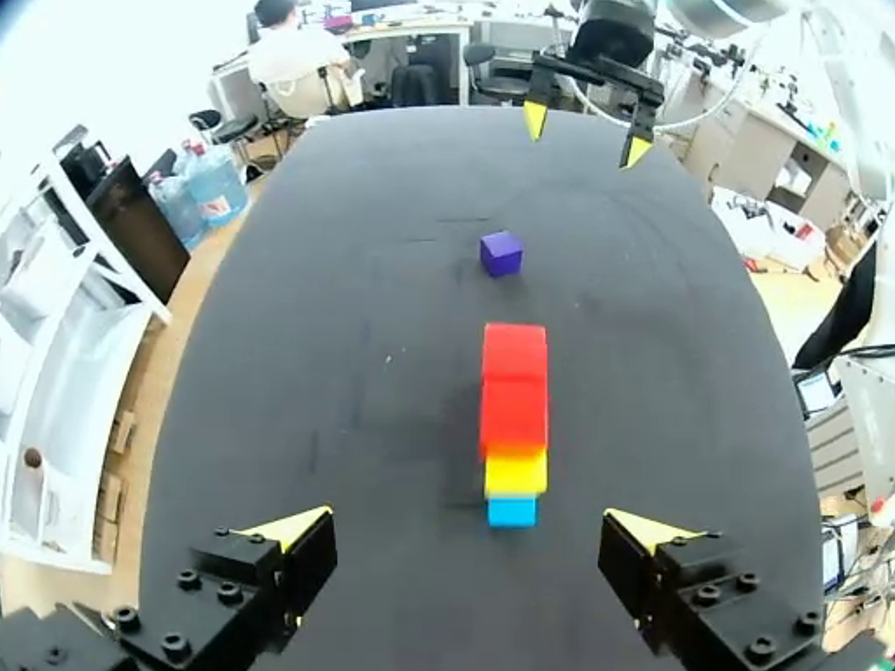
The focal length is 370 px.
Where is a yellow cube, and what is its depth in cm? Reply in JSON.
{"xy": [516, 476], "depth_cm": 18.4}
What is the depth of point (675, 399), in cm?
29.7
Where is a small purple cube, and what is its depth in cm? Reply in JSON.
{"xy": [502, 250], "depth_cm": 33.0}
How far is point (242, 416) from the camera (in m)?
0.288
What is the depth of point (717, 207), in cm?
141.0
